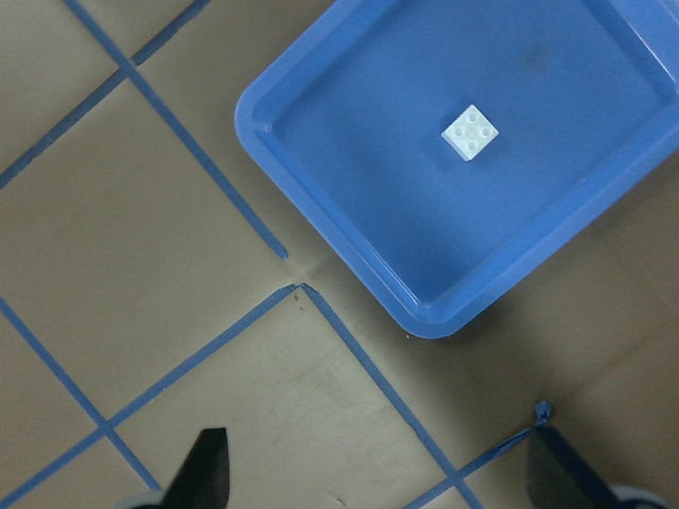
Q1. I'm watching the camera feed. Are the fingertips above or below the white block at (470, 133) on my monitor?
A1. The fingertips appear below the white block at (470, 133) in the camera image.

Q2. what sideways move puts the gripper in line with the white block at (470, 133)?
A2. 9.3 cm to the right, more or less.

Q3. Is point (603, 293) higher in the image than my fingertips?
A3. Yes.

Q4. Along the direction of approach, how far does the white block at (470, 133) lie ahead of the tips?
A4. 26.0 cm from the fingertips.

